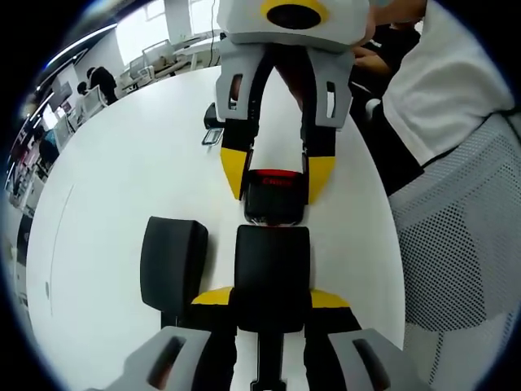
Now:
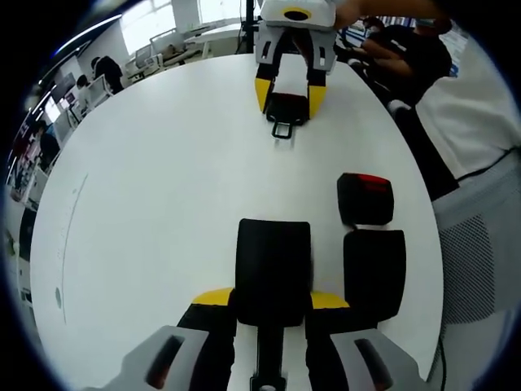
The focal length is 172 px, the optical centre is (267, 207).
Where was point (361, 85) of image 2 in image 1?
hidden
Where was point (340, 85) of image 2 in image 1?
hidden
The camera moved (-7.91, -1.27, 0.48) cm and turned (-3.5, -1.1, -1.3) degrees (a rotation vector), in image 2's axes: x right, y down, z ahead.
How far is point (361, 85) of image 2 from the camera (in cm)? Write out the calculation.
In image 1: hidden, so can't triangulate
Depth: about 26.7 cm
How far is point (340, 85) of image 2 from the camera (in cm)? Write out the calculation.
In image 1: hidden, so can't triangulate
Depth: about 25.4 cm
